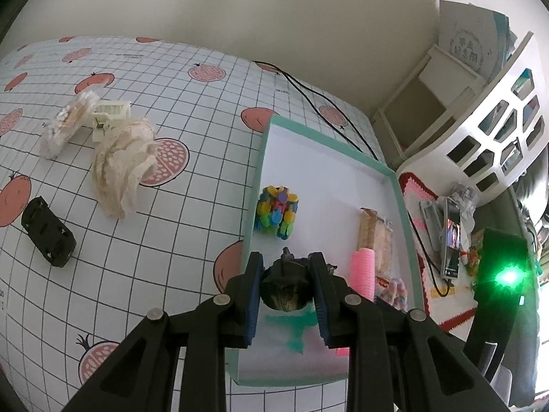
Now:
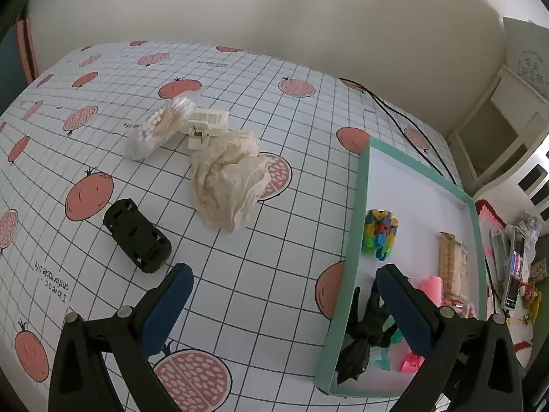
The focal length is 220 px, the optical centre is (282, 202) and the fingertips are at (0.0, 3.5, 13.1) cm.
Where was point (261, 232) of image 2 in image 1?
[156, 217]
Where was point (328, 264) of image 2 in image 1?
[226, 245]
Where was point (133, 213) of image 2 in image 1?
[44, 210]
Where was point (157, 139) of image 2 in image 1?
[65, 135]
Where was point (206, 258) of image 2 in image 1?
[107, 248]
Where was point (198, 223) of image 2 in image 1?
[99, 214]
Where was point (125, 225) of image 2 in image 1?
[38, 222]
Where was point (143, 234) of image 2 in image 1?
[51, 230]
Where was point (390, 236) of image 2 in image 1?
[289, 213]
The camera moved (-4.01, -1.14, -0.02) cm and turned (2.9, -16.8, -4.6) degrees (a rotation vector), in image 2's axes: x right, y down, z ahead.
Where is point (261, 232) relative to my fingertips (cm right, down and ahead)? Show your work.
In image 1: (156, 217)
Lens distortion: too large to triangulate
Depth by eye ≈ 19.9 cm
Right of the camera = (x - centre x) * depth / focal length = (261 - 282) * 19.9 / 220 = -1.9 cm
Down from the camera = (y - centre y) * depth / focal length = (232 - 202) * 19.9 / 220 = 2.7 cm
Offset = (right, down, depth) - fingertips = (-1.9, 2.7, 19.9) - (0.0, 3.5, 13.1) = (-1.9, -0.8, 6.8) cm
Would closing now pinch that exact spot? no
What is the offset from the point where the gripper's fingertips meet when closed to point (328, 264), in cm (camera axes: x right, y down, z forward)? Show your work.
In image 1: (226, 245)
Lens distortion: too large to triangulate
Depth by eye ≈ 19.7 cm
Right of the camera ≈ 4.3 cm
Down from the camera ≈ 5.8 cm
Offset = (right, down, depth) - fingertips = (4.3, 5.8, 19.7) - (0.0, 3.5, 13.1) = (4.3, 2.3, 6.6) cm
Would closing now pinch that exact spot? no
